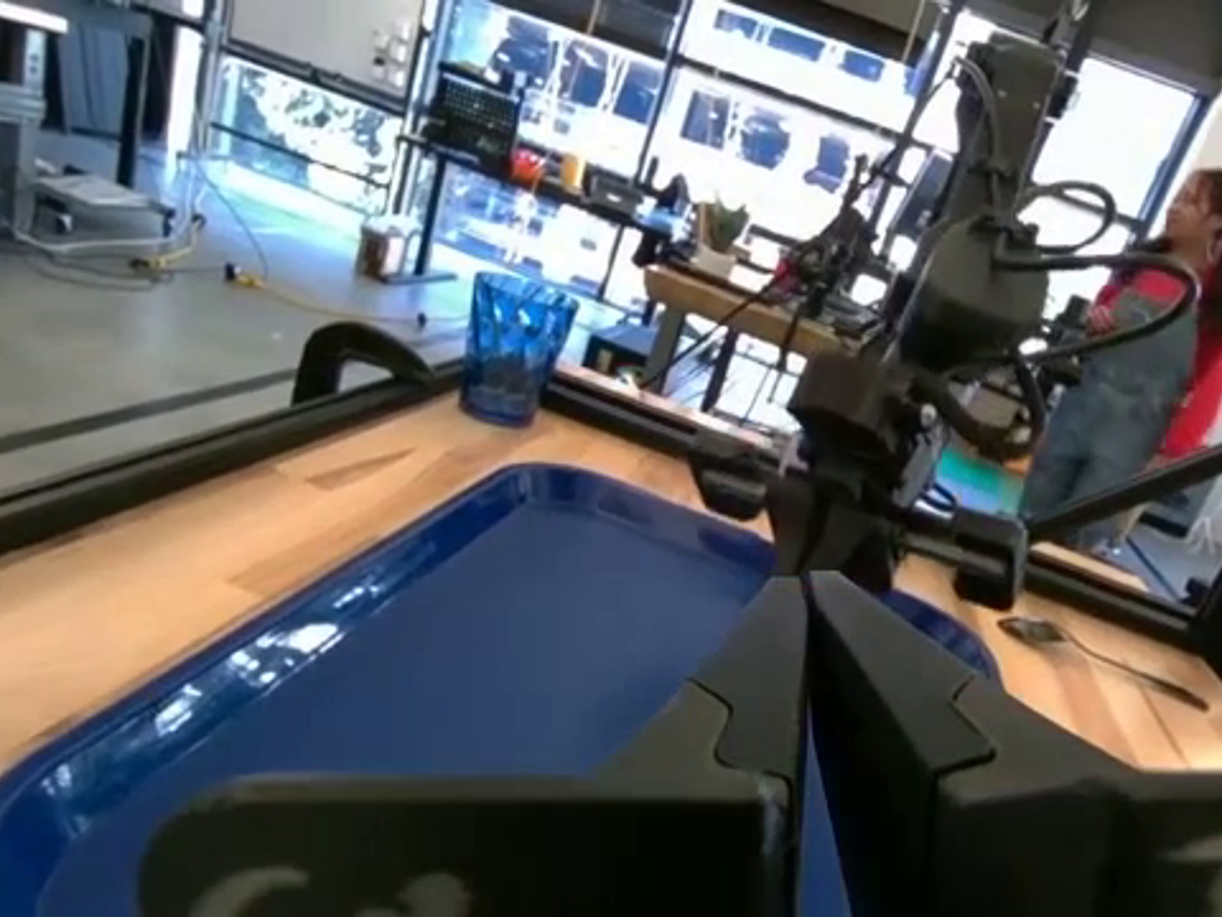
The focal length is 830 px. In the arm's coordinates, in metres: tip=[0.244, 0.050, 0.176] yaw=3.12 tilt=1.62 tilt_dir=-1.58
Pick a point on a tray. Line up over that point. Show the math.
Tray: at (500, 640)
Spot straight below the gripper: below the image
Error right in the image ≈ -0.068 m
Error up in the image ≈ 0.278 m
Image right, in the arm's axes = (cos(yaw), sin(yaw)) = (cos(3.12), sin(3.12)) = (-1.000, 0.022)
Image up, in the arm's axes = (-sin(yaw), cos(yaw)) = (-0.022, -1.000)
Move = error right * image right + error up * image up = -0.068 * (-1.000, 0.022) + 0.278 * (-0.022, -1.000) = (0.062, -0.279) m
Goal = tip + move = (0.244, 0.050) + (0.062, -0.279) = (0.306, -0.229) m
Length of the move = sqrt(0.062^2 + (-0.279)^2) = 0.286 m
Lined up before moving (within 0.02 m)? 0.286 >= 0.02, so no
